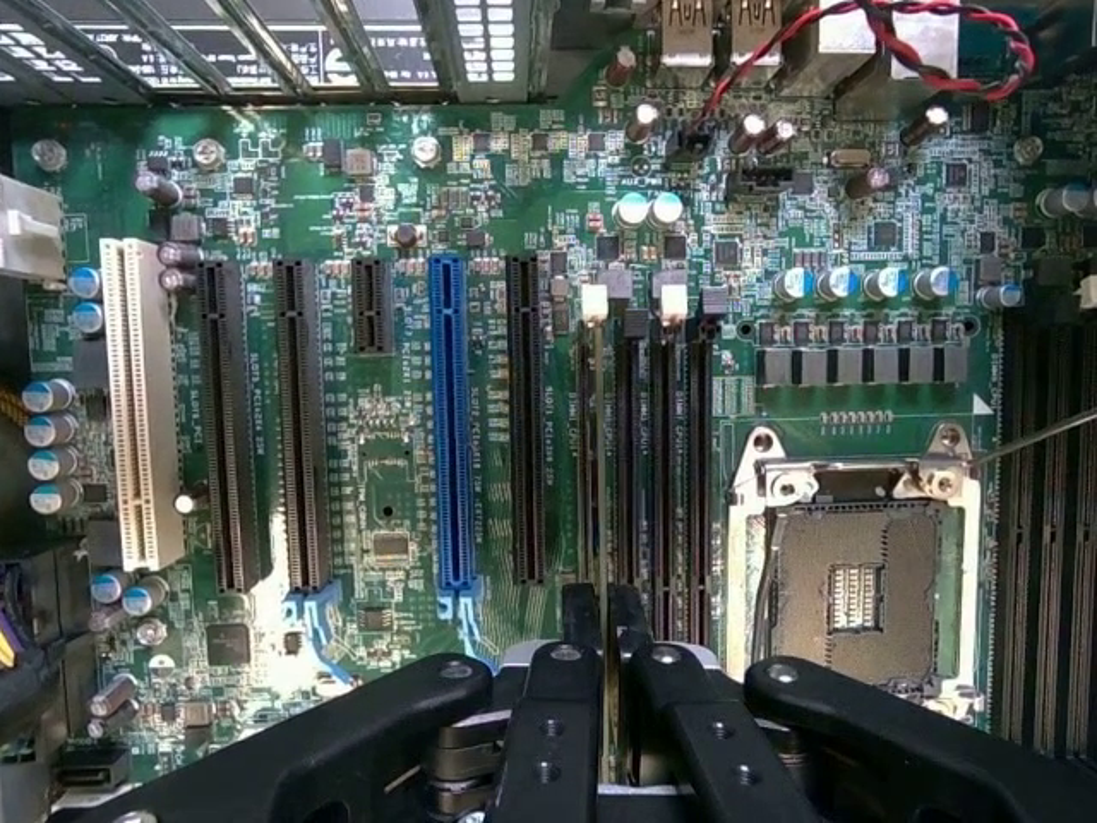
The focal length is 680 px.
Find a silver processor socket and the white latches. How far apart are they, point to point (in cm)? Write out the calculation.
Silver processor socket: at (852, 582), depth ≈ 19.8 cm
White latches: at (597, 300), depth ≈ 17.3 cm
Difference across the image ≈ 11.0 cm
Depth difference = 19.8 − 17.3 = 2.5 cm
Straight-line distance = √(difference across the image² + depth difference²) = √(11.0² + 2.5²) = 11.3 cm
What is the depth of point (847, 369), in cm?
19.0
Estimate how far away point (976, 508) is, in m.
0.20
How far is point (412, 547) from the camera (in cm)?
19.4
